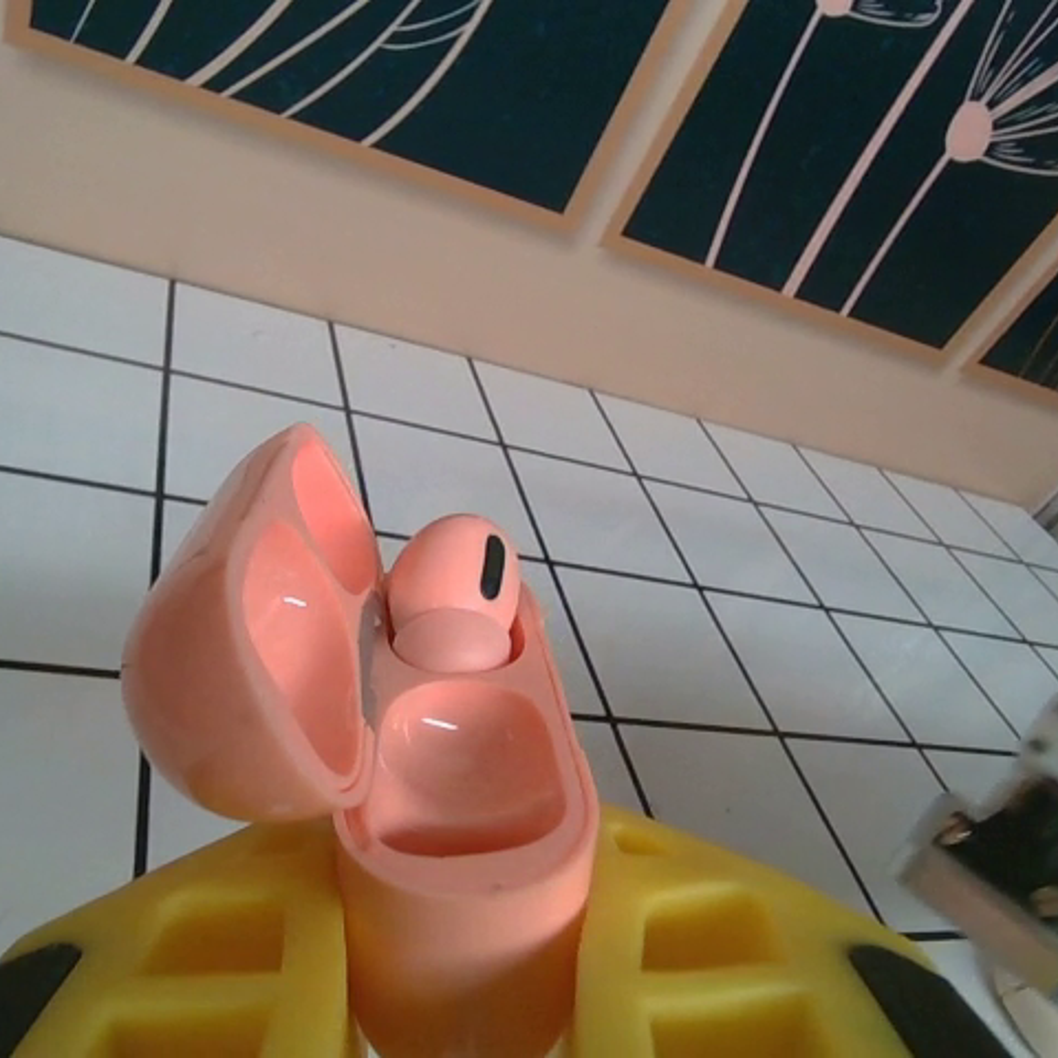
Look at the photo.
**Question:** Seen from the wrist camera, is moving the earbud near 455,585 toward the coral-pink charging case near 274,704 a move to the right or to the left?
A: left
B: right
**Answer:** A

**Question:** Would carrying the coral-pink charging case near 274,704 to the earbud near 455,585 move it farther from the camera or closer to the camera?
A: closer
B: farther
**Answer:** B

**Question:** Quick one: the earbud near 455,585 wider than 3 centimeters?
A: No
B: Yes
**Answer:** A

